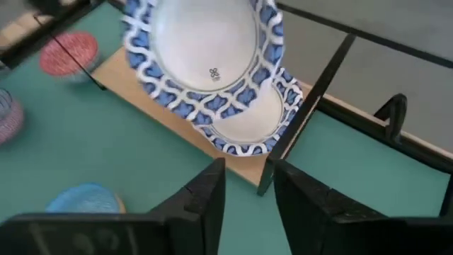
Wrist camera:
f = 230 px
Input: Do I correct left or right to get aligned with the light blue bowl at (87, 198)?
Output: left
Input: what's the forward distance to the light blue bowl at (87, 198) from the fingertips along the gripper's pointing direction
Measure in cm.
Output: 21.2
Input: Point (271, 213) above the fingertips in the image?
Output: no
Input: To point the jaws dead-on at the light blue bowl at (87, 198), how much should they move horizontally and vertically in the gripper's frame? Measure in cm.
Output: left by 24.5 / down by 18.4
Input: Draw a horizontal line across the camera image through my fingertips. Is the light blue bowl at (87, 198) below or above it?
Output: below
